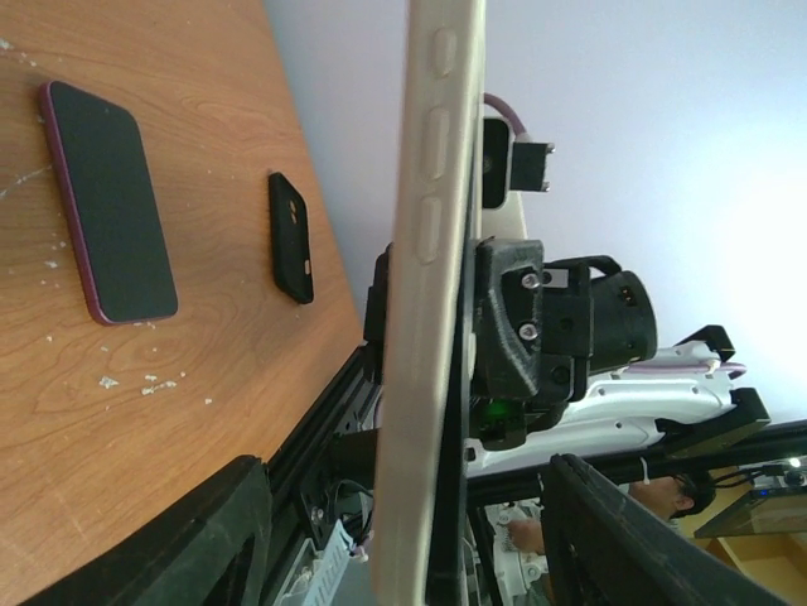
Which side is the white case @ (447, 28) on compared to the phone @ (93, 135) in the image, right or left? Format: JSON
Answer:
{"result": "right"}
depth check: moving the white case @ (447, 28) to the phone, does it go closer to the camera or farther from it? Format: JSON
Answer:
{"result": "farther"}
